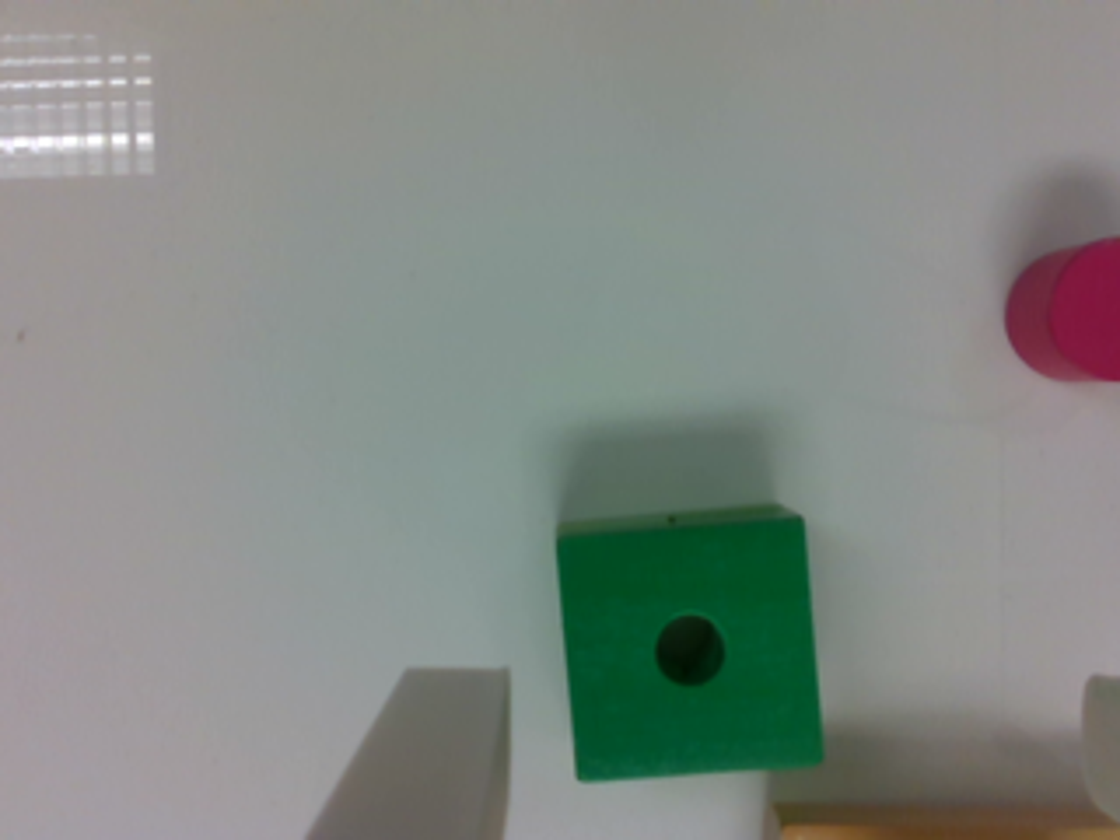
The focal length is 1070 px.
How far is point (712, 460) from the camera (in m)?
0.283
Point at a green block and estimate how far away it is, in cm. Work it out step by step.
Pixel: (687, 607)
Edge pixels: (678, 516), (701, 771)
Apparent size = sqrt((701 - 678)^2 + (771 - 516)^2) = 256 px
Physical size: about 6.1 cm
Distance = focal length * physical size / apparent size = 1070 * 6.1 / 256 = 25.5 cm
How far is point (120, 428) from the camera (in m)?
0.282
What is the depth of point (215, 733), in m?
0.286
